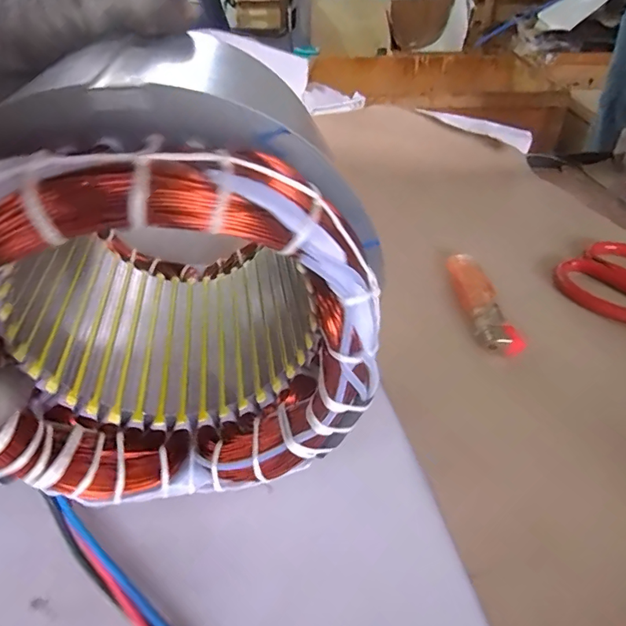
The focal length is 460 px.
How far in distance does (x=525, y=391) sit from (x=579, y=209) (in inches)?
9.25

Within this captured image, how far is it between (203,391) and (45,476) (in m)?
0.069

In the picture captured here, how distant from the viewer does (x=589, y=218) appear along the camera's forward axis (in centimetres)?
38.4

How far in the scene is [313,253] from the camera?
0.408 feet

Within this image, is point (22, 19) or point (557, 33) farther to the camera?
point (557, 33)

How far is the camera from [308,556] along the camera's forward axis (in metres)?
0.182

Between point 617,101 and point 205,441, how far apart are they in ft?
3.211

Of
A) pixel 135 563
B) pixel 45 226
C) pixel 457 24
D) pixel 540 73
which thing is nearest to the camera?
pixel 45 226

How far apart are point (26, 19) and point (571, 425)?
308 mm

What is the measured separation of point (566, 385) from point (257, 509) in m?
0.173

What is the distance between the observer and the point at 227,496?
0.645 ft

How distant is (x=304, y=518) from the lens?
192 millimetres

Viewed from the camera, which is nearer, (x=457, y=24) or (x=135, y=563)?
(x=135, y=563)

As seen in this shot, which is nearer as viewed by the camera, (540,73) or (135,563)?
(135,563)

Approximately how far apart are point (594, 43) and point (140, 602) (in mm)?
2058

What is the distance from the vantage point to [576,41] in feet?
5.294

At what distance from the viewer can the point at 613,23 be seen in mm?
1516

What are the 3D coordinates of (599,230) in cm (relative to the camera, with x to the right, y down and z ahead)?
(23.0, -6.6, 36.7)

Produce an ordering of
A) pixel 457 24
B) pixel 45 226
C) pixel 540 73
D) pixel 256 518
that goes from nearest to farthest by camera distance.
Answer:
pixel 45 226
pixel 256 518
pixel 540 73
pixel 457 24

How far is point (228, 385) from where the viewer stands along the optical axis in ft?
0.684

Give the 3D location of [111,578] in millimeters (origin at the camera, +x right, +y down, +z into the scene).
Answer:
(-72, 95, 164)

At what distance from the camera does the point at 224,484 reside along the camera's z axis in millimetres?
185

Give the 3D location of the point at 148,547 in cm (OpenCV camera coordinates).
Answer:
(-6.3, 9.0, 17.6)
